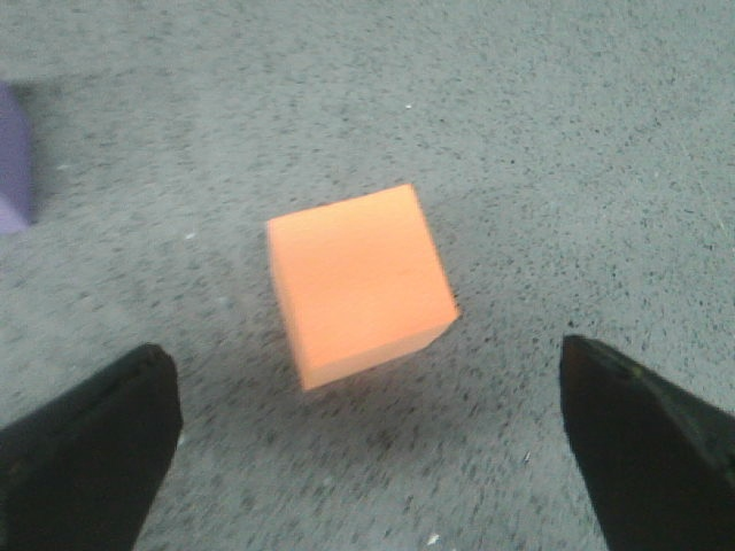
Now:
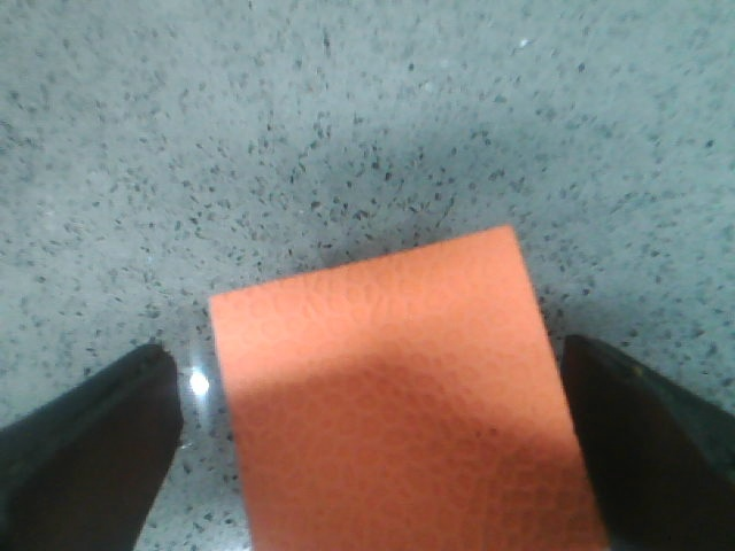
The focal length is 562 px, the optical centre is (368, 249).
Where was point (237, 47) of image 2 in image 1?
[234, 109]
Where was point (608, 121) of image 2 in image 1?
[457, 151]
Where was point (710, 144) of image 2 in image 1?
[512, 163]
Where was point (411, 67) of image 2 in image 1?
[343, 121]
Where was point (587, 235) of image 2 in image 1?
[450, 213]
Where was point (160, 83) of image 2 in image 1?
[186, 130]
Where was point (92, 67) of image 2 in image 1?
[140, 121]
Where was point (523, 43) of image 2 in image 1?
[407, 108]
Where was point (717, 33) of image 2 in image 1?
[512, 104]
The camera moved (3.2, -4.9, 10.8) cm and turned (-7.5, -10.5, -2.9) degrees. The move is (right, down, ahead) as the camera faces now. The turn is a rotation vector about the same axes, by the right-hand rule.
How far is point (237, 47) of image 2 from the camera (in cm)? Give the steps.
Match in image 1: (234, 109)
Lens distortion: small
Corrected for the turn = (234, 109) rotated by (7.5, 10.5, 2.9) degrees = (345, 28)
Disparity in x = 345 − 237 = 108 px
Pixels from centre = 345 − 368 = -23 px
Depth = (focal length × move right − pixels from centre × move ahead) / disparity = (562 × 3.2 − (-23) × 10.8) / 108 = (1798.4 − (-248.4)) / 108 = 2046.8 / 108 = 19.0 cm
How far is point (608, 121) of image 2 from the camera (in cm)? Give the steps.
Match in image 1: (457, 151)
Lens distortion: small
Corrected for the turn = (457, 151) rotated by (7.5, 10.5, 2.9) degrees = (579, 74)
Disparity in y = 74 − 121 = -47 px
Pixels from centre = 74 − 249 = -175 px
Depth = (focal length × move down − pixels from centre × move ahead) / disparity = (562 × (-4.9) − (-175) × 10.8) / (-47) = (-2753.8 − (-1890)) / (-47) = -863.8 / (-47) = 18.4 cm
